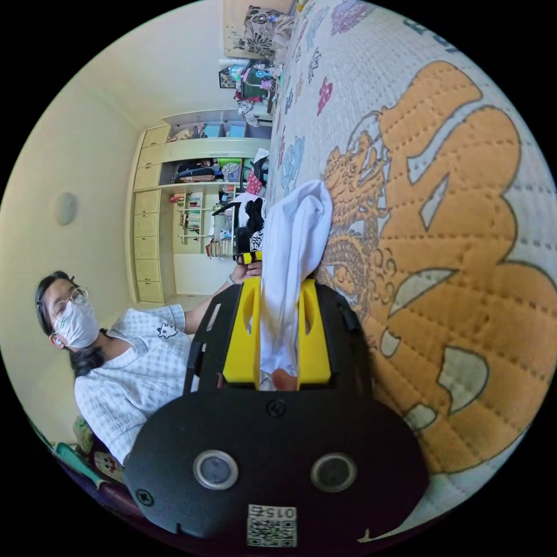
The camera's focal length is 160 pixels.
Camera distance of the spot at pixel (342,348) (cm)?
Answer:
roughly 6.8 centimeters
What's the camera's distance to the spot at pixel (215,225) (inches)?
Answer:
roughly 103.4 inches
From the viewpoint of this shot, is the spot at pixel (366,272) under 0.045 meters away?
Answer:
no
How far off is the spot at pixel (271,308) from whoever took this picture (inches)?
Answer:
roughly 4.2 inches
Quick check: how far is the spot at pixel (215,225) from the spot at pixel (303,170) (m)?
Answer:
roughly 2.840 meters
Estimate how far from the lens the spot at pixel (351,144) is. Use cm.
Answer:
roughly 7.3 centimeters
